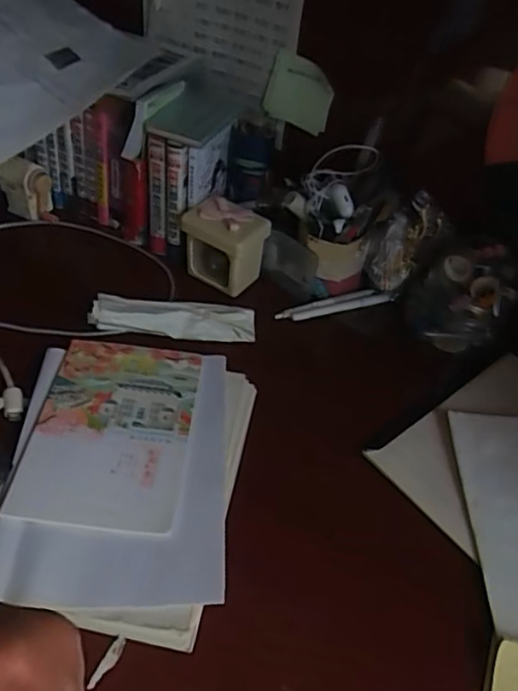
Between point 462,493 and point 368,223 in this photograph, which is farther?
point 368,223

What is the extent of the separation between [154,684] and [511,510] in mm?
342

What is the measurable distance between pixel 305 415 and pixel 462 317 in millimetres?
216

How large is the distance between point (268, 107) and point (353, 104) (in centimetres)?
51.9

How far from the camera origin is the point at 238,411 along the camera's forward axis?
23.10 inches

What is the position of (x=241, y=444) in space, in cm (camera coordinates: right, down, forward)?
(-1.6, 9.7, 56.1)

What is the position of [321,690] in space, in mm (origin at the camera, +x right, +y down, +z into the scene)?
(46, 253, 425)

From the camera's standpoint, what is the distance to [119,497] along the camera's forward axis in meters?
0.497

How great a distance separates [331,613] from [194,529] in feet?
0.424

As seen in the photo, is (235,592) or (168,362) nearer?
(235,592)

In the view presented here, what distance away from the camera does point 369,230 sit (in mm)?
682

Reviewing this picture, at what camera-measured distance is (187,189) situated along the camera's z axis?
2.272 feet

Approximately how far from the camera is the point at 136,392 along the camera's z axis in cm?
57.6

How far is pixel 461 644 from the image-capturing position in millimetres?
447

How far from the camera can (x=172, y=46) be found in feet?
2.341

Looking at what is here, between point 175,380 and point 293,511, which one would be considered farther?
point 175,380

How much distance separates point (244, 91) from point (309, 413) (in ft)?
1.379

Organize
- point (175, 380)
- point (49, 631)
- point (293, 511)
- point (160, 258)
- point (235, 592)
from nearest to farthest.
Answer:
point (49, 631) < point (235, 592) < point (293, 511) < point (175, 380) < point (160, 258)

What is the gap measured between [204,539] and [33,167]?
0.542m

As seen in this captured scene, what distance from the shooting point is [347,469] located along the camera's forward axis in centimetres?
55.8

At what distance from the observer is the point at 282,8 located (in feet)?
2.110

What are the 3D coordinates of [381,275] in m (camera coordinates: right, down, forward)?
(0.152, -0.087, 0.698)

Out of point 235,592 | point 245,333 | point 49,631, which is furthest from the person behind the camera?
point 245,333
